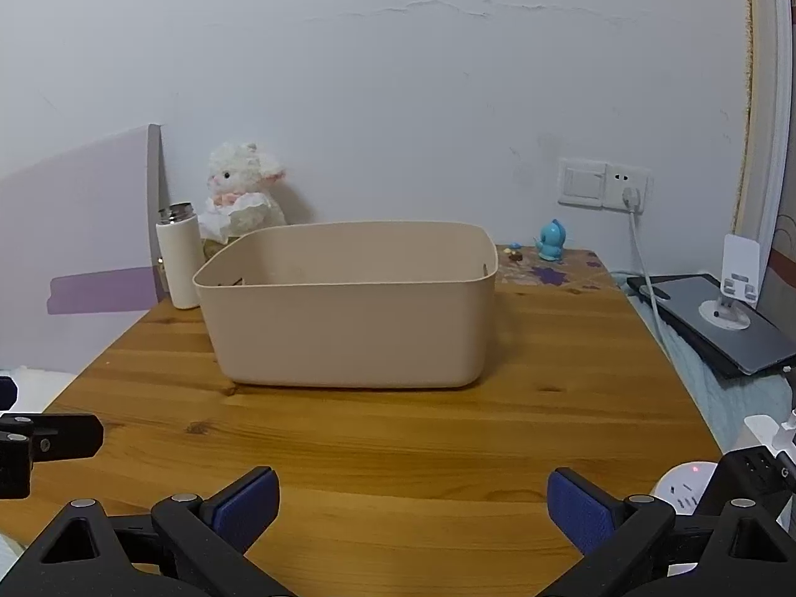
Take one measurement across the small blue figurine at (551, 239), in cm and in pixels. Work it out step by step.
True size ≈ 7.3 cm
Endpoints: (547, 261), (555, 219)
Apparent size = √((555 - 547)² + (261 - 219)²) = 43 px
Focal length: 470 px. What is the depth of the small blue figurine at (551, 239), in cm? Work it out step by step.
Depth = focal length × true size / apparent size = 470 × 7.3 / 43 = 79.8 cm
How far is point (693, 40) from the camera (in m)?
0.588
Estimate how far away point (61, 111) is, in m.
0.710
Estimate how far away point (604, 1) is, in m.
0.581
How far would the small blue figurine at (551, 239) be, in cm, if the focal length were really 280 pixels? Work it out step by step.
Depth = focal length × true size / apparent size = 280 × 7.3 / 43 = 47.5 cm
